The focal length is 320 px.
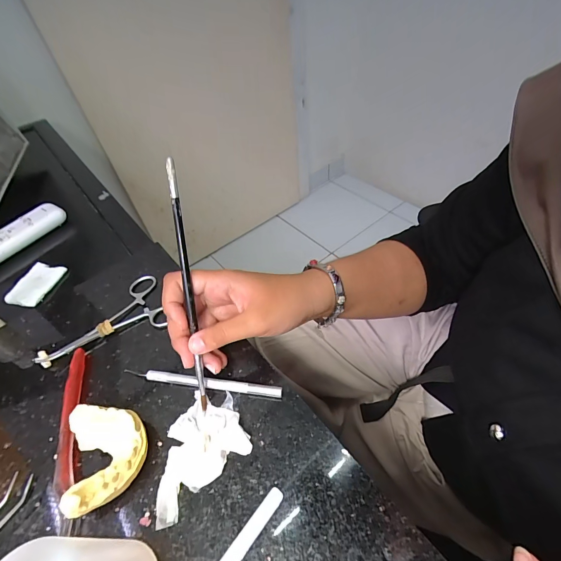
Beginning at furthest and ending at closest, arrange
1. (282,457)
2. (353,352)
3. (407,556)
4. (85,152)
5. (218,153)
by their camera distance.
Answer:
(218,153)
(85,152)
(353,352)
(282,457)
(407,556)

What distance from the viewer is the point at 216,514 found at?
0.20 meters

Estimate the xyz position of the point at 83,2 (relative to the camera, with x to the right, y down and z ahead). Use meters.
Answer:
(-0.399, -0.564, 0.643)

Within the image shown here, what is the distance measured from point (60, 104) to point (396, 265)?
1036 mm

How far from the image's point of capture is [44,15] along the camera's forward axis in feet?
2.35

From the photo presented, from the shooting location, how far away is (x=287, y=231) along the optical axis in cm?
147.6

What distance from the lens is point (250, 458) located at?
0.22 metres

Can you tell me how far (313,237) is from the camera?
147.8 cm

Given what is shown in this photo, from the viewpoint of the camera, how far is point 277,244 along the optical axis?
147.4 centimetres

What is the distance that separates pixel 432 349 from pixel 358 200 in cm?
135.0

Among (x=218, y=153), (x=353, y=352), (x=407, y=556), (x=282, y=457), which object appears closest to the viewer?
(x=407, y=556)

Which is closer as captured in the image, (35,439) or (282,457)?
(282,457)

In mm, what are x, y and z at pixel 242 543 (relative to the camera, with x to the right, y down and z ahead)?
(-23, 160, 193)

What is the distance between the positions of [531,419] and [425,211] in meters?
0.45

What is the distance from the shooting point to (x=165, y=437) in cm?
23.7

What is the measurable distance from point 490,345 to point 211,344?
201 millimetres

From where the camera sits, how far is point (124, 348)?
292 mm

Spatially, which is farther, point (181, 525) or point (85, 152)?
point (85, 152)

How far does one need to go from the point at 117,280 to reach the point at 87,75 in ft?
2.52

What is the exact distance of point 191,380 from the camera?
0.26 metres

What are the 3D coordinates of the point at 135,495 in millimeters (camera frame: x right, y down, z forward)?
(-98, 146, 215)

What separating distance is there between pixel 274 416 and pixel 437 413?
22.7 cm
